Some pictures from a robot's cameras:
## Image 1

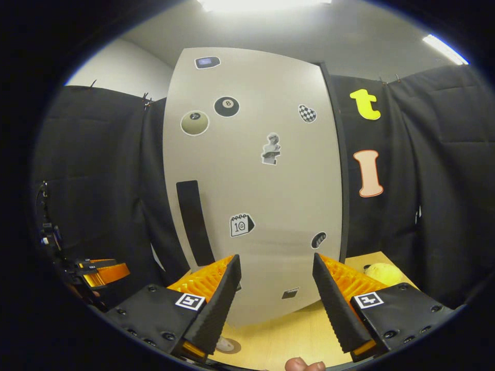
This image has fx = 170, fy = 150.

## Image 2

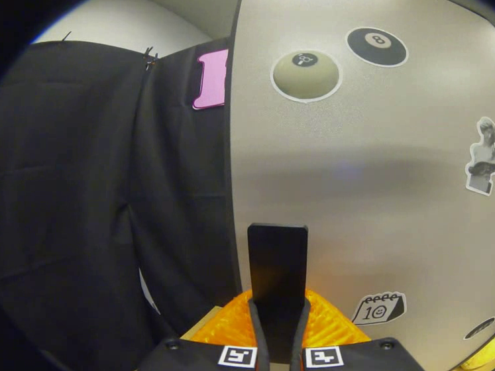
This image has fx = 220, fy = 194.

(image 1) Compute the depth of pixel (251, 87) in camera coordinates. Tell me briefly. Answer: Depth: 11.5 inches.
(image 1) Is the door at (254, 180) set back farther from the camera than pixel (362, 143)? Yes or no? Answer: No
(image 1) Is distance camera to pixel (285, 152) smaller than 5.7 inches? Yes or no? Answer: No
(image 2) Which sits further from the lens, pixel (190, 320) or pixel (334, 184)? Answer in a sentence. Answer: That would be pixel (190, 320).
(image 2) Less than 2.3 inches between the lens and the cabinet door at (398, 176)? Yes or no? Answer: No
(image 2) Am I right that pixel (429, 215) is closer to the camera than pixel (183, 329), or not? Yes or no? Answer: Yes
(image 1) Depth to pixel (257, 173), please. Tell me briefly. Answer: Depth: 11.2 inches.
